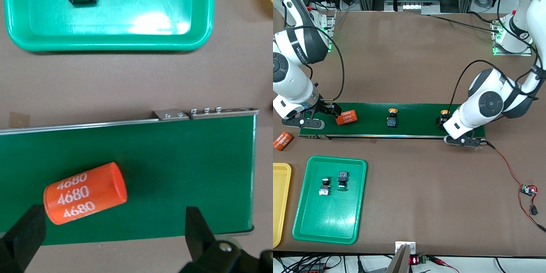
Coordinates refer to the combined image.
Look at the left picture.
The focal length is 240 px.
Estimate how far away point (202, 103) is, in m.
0.335
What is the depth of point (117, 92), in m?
0.331
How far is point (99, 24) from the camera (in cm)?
31.1
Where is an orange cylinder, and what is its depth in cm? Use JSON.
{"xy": [85, 193], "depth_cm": 24.0}
